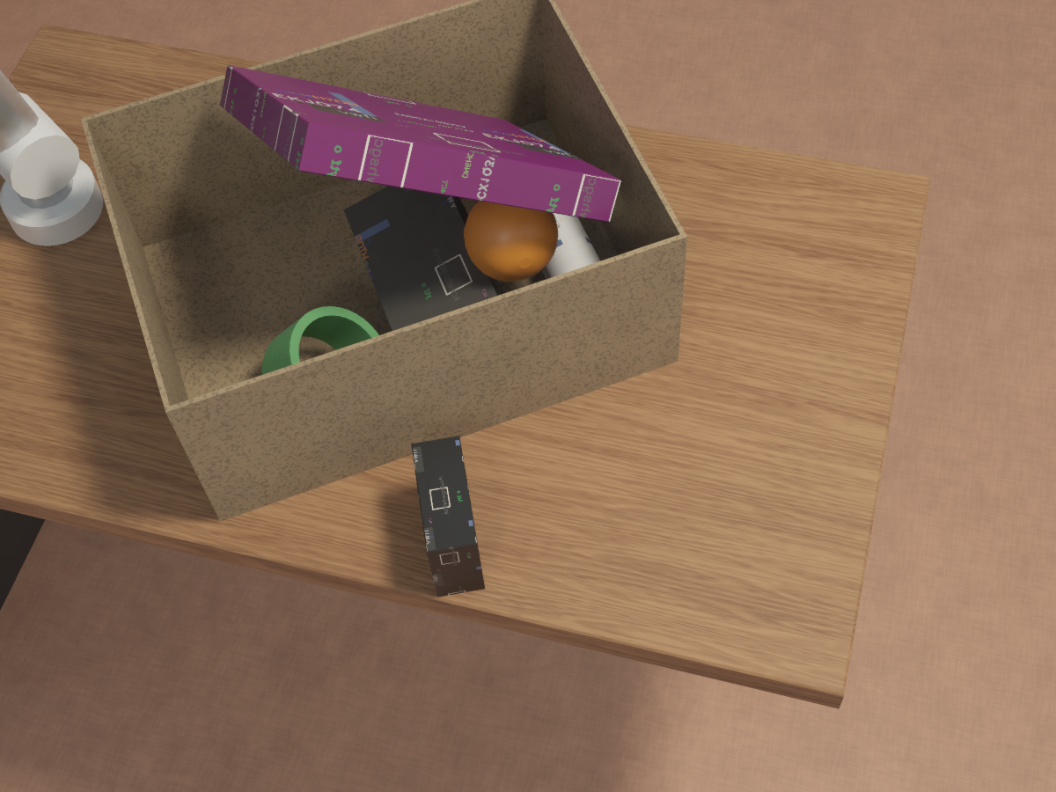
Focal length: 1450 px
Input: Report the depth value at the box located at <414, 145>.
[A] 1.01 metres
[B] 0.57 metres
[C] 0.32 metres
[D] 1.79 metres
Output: A
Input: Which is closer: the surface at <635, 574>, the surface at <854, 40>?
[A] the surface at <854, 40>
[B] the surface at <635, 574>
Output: B
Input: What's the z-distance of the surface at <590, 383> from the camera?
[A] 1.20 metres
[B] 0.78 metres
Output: A
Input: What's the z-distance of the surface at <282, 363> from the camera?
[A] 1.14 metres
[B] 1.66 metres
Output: A
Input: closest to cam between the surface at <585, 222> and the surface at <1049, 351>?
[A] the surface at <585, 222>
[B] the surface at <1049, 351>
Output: A
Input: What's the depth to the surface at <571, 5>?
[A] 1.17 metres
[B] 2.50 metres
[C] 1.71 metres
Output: B
